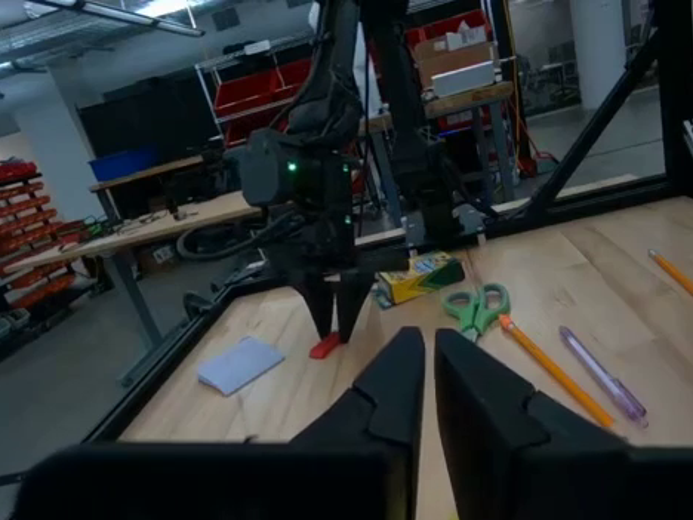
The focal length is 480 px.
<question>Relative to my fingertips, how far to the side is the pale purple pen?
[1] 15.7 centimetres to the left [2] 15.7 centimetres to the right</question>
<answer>2</answer>
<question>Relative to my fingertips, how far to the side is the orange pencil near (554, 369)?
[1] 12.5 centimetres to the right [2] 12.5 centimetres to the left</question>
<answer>1</answer>
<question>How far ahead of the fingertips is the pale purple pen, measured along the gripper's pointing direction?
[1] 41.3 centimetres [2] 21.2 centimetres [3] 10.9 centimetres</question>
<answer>2</answer>
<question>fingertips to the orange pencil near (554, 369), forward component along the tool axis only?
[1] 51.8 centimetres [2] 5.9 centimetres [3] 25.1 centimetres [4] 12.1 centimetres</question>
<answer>3</answer>
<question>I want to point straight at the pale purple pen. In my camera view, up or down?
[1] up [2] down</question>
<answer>2</answer>
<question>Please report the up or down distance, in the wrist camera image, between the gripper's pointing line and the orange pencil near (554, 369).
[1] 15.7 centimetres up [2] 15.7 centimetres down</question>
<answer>2</answer>
